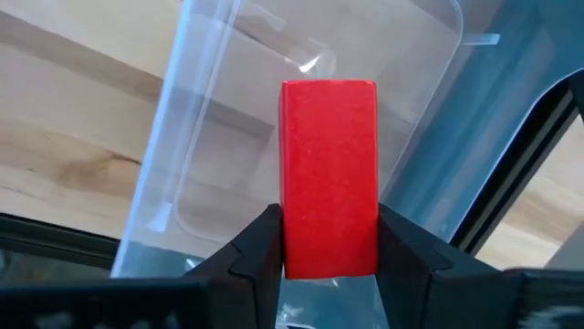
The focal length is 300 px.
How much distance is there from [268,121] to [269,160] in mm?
22

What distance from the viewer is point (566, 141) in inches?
8.24

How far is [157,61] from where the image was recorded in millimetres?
137

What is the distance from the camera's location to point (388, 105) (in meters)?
0.169

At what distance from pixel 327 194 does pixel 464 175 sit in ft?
0.326

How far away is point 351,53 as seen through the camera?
0.504ft

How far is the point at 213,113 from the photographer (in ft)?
0.495

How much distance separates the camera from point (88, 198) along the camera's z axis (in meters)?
0.153

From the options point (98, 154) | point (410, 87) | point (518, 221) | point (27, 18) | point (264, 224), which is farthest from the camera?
point (518, 221)

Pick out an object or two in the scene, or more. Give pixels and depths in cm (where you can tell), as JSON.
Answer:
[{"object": "clear tray", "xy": [246, 119]}, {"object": "red block", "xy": [328, 174], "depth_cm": 9.0}]

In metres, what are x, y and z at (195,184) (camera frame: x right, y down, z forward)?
(-0.055, 0.010, 0.162)

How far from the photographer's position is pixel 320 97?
8.9cm

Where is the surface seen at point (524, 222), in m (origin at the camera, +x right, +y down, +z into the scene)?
(0.180, 0.045, 0.231)

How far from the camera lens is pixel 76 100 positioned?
13.6 centimetres

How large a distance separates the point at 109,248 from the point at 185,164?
6.7 centimetres

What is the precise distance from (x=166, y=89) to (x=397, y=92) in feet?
0.403

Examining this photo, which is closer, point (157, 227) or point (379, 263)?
point (379, 263)

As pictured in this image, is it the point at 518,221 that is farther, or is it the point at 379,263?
the point at 518,221
